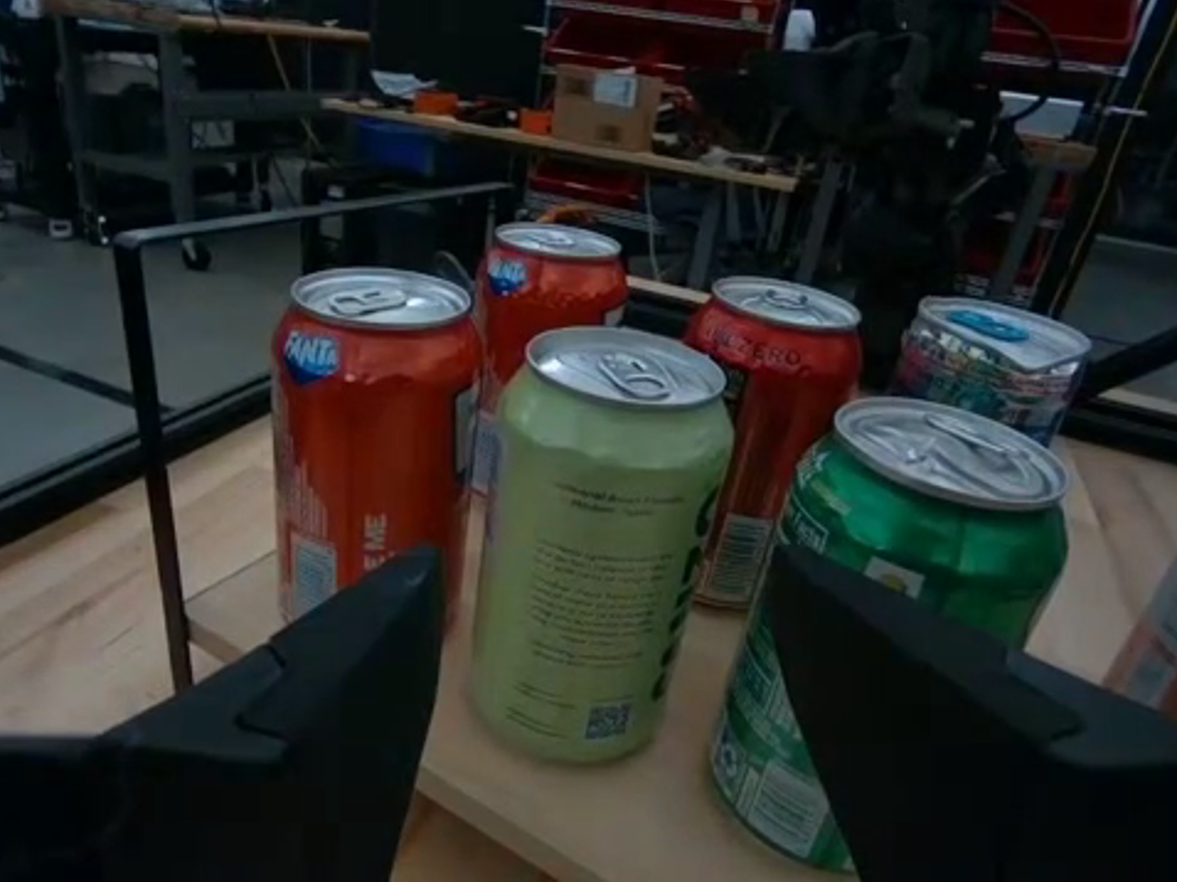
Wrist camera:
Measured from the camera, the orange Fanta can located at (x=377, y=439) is 23.3 cm away.
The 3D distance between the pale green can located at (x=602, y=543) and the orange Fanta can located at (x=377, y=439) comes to 7.4 cm.
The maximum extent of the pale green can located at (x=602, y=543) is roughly 13.2 cm.
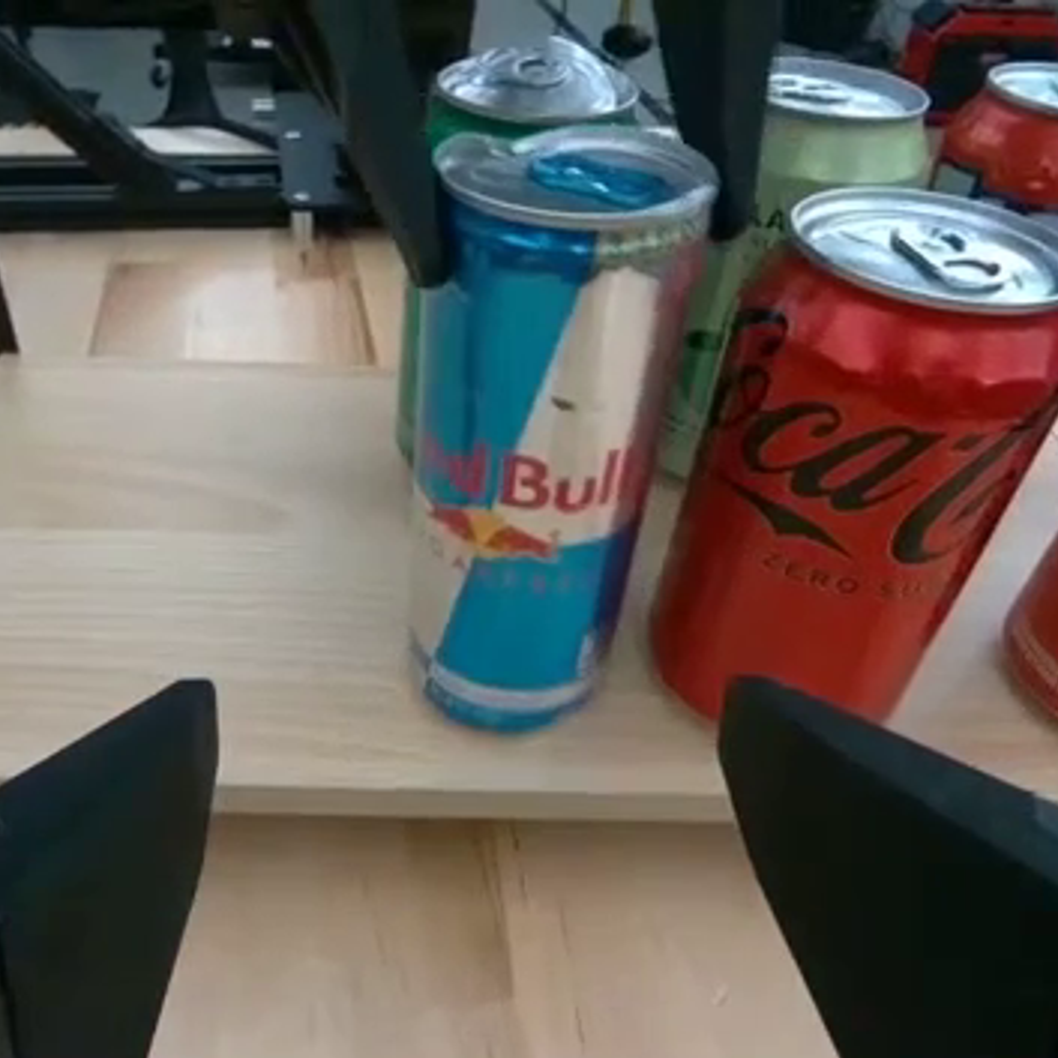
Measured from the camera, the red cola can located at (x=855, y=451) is 18.5 cm away.
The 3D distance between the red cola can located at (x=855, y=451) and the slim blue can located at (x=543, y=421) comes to 6.0 cm.
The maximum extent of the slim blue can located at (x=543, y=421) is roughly 14.0 cm.
